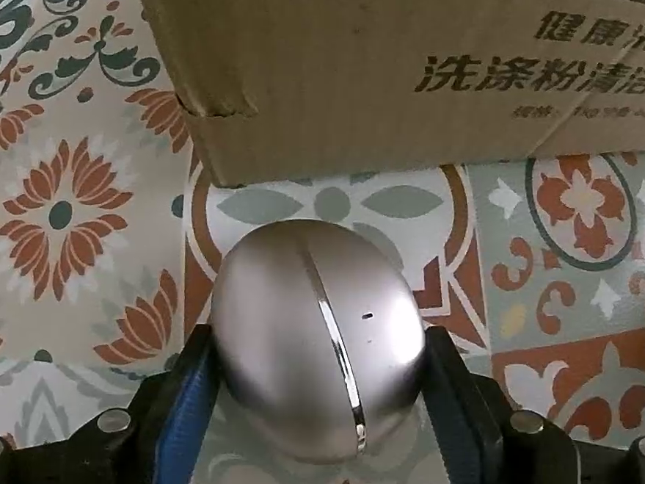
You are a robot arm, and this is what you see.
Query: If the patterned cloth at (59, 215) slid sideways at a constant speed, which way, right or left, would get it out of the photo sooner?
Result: left
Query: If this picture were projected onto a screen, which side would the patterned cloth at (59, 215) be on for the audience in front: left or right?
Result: left
